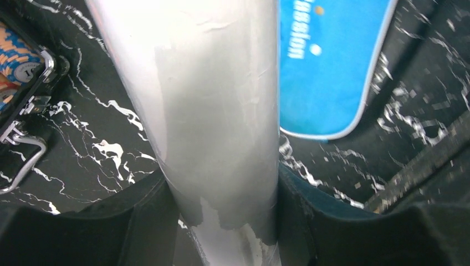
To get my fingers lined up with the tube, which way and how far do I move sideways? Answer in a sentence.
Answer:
To line the gripper up with the tube, it needs to move 0.3 inches to the left.
